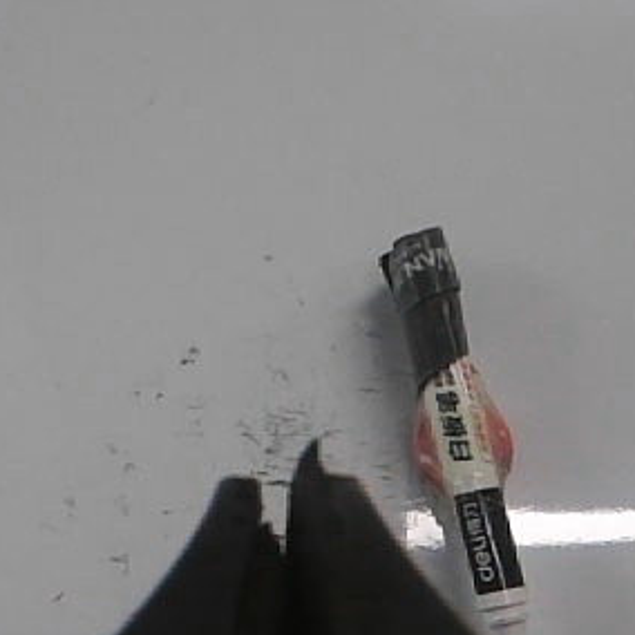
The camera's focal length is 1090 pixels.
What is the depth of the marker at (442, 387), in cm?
31.4
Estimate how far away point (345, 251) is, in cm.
35.8
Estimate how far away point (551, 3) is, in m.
0.378
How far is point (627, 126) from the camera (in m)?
0.366
